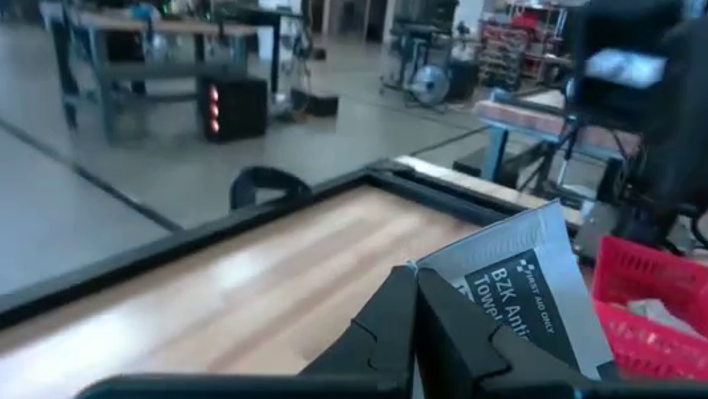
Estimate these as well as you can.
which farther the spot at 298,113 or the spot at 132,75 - the spot at 298,113
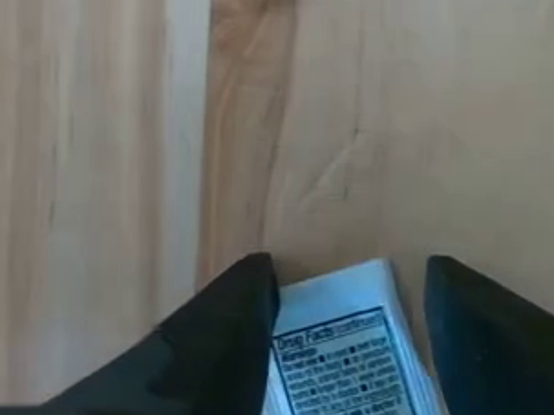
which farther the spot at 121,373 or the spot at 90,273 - the spot at 90,273
